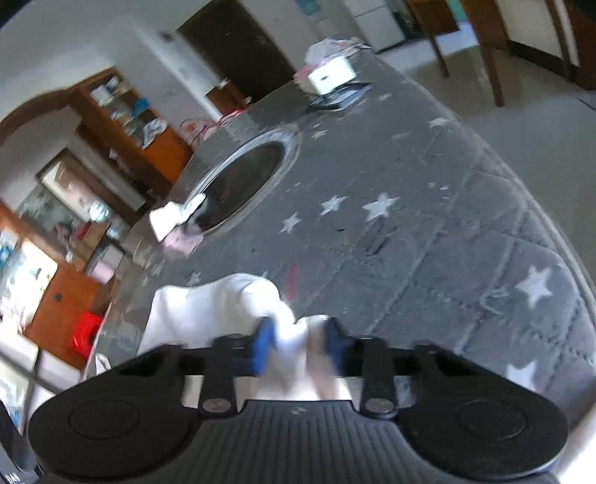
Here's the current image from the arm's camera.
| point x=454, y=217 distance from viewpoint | 0.17 meters |
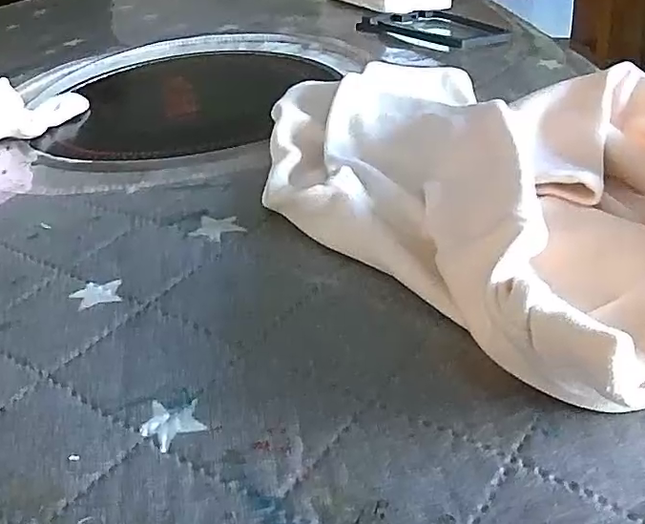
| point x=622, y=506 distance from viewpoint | 0.20 meters |
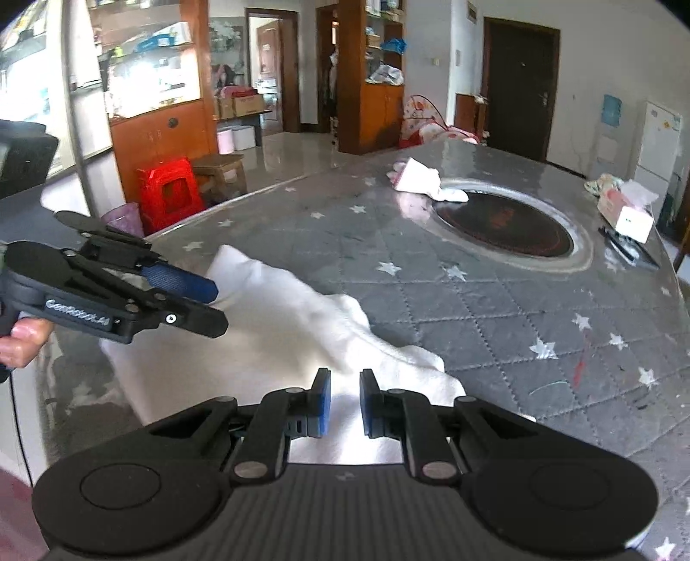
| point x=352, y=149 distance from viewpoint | 3.30 meters |
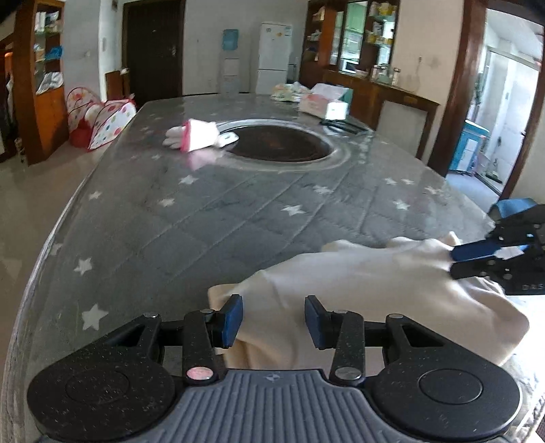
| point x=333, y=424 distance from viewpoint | 0.04 meters |
